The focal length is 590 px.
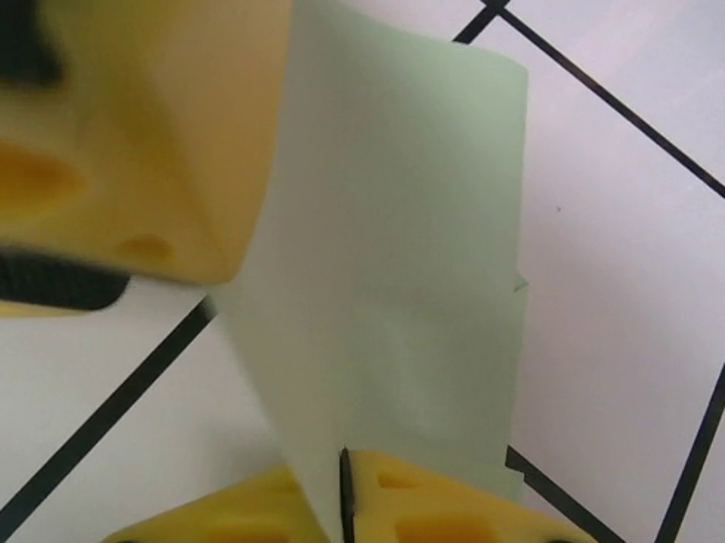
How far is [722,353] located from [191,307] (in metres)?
0.12

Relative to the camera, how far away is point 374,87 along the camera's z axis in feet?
0.45

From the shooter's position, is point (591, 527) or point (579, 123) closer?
point (591, 527)

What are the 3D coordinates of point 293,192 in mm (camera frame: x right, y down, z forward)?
(-15, -17, 122)

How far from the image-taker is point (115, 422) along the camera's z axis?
0.317 feet

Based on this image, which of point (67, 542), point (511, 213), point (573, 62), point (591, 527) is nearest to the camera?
point (67, 542)

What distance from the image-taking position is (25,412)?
3.65 inches

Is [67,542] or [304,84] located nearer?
[67,542]

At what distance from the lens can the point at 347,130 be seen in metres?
0.13

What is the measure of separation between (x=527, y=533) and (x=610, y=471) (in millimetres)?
66

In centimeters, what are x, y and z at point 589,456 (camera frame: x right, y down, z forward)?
(4.7, 3.8, 12.2)

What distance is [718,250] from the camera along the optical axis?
15.4cm

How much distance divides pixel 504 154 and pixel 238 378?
0.08m

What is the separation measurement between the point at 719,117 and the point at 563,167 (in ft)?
0.20

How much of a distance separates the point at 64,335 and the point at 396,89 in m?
0.09

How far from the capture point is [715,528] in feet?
0.41

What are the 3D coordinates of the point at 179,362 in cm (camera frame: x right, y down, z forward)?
(-3.3, 1.6, 10.3)

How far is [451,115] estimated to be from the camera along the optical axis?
5.58 inches

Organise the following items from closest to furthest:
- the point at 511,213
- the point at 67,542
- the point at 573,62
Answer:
1. the point at 67,542
2. the point at 511,213
3. the point at 573,62

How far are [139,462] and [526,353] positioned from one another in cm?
7.9

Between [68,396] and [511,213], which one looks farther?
[511,213]

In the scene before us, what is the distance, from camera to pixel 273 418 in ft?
0.34

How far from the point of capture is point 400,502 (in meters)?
0.07
